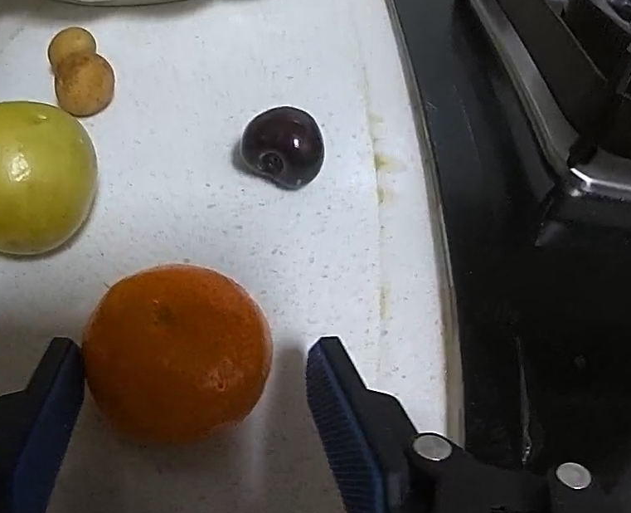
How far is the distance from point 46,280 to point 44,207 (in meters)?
0.030

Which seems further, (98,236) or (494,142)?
(494,142)

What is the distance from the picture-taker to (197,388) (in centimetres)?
10.3

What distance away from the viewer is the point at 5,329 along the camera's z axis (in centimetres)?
13.3

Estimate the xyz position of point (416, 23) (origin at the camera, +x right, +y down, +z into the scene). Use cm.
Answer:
(6.2, -12.7, 26.5)

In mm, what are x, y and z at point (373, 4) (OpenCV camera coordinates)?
(40, -146, 276)

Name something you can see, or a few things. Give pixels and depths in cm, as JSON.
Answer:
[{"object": "green fruit", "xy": [22, 178], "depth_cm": 12.1}, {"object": "orange", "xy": [177, 354], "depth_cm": 10.4}]

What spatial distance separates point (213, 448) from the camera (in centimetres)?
12.6

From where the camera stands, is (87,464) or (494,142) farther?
(494,142)

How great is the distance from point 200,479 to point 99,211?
0.097 meters

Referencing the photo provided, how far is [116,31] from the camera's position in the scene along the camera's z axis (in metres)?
0.231

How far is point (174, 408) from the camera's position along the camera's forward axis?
0.103 meters

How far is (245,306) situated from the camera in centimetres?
11.6

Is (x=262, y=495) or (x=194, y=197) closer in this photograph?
(x=262, y=495)

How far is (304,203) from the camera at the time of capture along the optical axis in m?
0.178

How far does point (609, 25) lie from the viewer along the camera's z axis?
21.1 cm

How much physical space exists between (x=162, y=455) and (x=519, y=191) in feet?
0.519

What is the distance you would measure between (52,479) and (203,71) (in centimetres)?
18.6
